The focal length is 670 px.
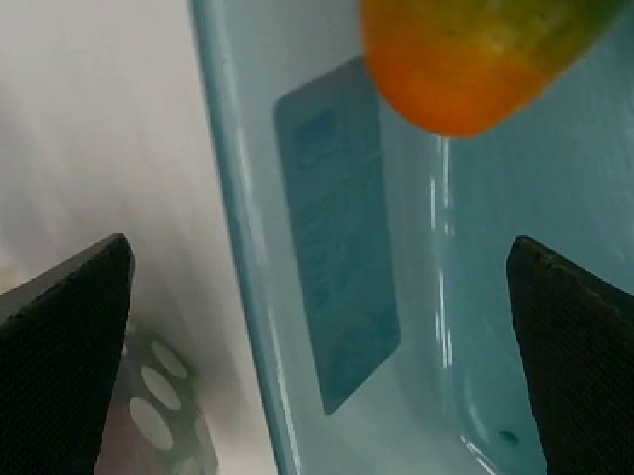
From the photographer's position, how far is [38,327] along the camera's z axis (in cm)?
10.8

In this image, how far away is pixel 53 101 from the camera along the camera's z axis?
1.143ft

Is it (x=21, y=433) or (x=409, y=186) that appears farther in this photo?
(x=409, y=186)

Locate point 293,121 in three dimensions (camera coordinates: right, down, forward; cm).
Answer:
(-0.7, -3.4, 19.5)

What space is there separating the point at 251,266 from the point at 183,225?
136 mm

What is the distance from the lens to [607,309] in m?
0.10

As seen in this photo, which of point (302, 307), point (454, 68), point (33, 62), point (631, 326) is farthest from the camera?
point (33, 62)

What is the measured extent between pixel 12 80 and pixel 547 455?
0.34 m

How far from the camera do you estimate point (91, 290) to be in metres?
0.13

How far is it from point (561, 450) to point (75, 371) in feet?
0.29

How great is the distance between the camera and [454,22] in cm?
15.1

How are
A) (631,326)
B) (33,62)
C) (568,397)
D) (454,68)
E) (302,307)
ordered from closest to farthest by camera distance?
(631,326)
(568,397)
(454,68)
(302,307)
(33,62)

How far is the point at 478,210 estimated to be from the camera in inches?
9.19

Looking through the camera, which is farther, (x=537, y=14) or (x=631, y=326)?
(x=537, y=14)

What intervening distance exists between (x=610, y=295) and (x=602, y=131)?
0.341 ft

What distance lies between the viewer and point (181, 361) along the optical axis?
40.0cm

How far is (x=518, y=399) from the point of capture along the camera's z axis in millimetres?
264

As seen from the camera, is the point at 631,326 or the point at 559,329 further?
the point at 559,329

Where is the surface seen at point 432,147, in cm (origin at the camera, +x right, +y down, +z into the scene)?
(4.0, -3.2, 23.3)

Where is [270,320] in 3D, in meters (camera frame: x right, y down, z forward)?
(-0.015, 0.027, 0.221)

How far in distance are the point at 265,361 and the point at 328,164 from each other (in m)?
0.07

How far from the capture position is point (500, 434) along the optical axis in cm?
28.1

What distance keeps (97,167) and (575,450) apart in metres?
0.30
